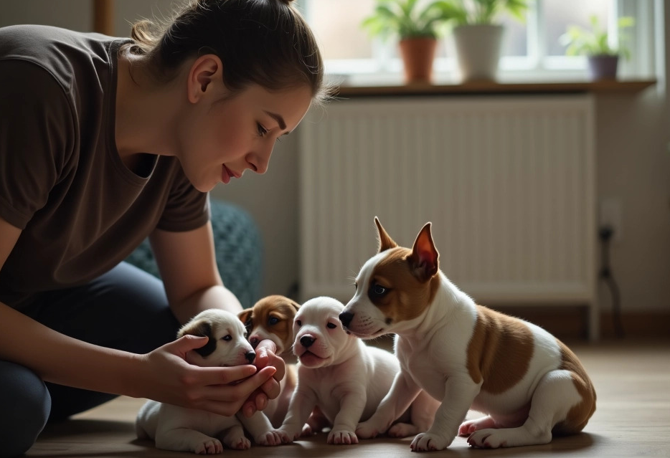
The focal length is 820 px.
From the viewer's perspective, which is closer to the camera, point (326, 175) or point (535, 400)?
point (535, 400)

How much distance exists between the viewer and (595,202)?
306 cm

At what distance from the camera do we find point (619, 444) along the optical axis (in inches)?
51.2

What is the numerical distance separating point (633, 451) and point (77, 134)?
3.12ft

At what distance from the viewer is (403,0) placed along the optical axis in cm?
311

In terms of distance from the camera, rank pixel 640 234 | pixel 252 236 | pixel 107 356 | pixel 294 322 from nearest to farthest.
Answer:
pixel 107 356
pixel 294 322
pixel 252 236
pixel 640 234

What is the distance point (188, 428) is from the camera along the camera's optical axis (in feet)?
4.33

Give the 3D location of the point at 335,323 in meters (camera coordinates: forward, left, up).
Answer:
(1.36, 0.00, -0.16)

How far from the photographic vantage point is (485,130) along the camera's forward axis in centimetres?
303

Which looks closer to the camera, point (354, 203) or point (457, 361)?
point (457, 361)

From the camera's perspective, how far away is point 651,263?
10.2ft

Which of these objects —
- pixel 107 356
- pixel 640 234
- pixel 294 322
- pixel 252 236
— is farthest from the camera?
pixel 640 234

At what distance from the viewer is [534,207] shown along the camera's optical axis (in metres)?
3.01

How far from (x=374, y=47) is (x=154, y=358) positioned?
235cm

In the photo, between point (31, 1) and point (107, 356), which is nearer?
point (107, 356)

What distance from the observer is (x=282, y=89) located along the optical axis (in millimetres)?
1235

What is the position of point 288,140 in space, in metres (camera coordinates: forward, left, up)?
(3.20, 0.18, 0.34)

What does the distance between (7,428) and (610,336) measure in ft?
7.97

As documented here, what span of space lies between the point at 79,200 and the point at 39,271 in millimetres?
157

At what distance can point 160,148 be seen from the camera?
131 cm

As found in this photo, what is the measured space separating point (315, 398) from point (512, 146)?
1.81m

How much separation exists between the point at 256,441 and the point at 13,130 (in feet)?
2.03

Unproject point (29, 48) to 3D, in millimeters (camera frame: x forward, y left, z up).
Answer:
(1155, 428, 253)
